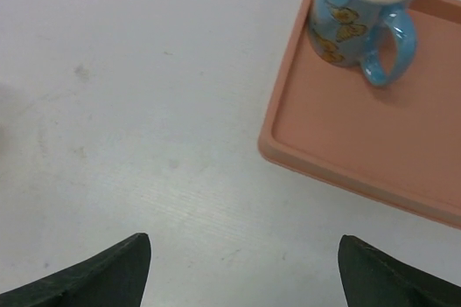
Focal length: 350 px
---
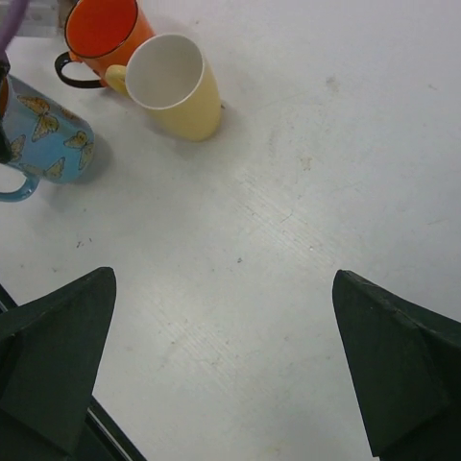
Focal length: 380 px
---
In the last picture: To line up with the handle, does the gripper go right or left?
left
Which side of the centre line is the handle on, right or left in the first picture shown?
right
